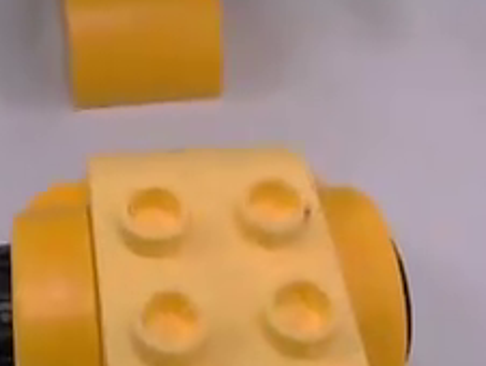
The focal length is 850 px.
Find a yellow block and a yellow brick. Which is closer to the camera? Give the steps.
Yellow block: pixel (143, 11), depth: about 17.3 cm
Yellow brick: pixel (220, 274), depth: about 11.0 cm
Comparison: 11.0 < 17.3
Closer: yellow brick
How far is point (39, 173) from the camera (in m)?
0.169
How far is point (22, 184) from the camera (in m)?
0.167
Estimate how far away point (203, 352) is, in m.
0.102
